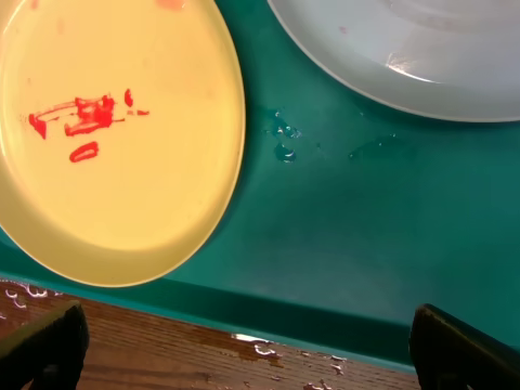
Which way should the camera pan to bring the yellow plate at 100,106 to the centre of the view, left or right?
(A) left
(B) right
A
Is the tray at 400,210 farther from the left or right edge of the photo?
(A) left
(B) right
A
